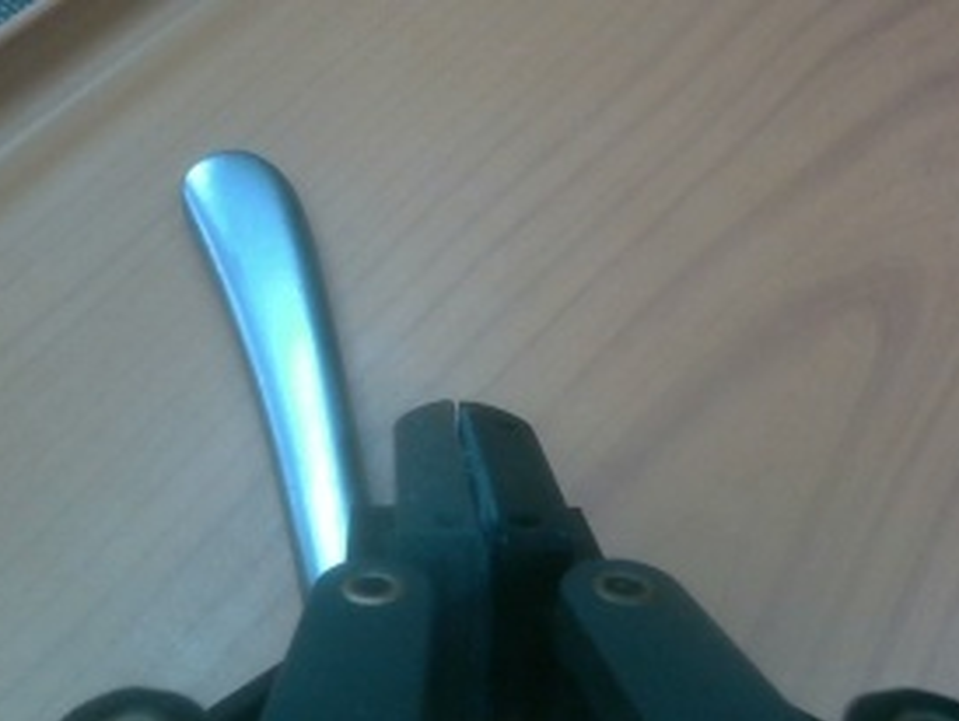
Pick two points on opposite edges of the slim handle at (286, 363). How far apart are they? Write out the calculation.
Physical size ≈ 1.3 cm
Edge pixels: (252, 374), (333, 350)
Size in the image = √((333 - 252)² + (374 - 350)²) = 84 px
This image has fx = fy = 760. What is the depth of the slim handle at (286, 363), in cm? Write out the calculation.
Depth = focal length · physical size / size in the image = 760 · 1.3 / 84 = 11.8 cm
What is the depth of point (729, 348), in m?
0.127
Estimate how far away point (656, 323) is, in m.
0.128
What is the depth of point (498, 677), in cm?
7.7
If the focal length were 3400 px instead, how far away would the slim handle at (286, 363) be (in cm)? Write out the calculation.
Depth = focal length · physical size / size in the image = 3400 · 1.3 / 84 = 52.6 cm
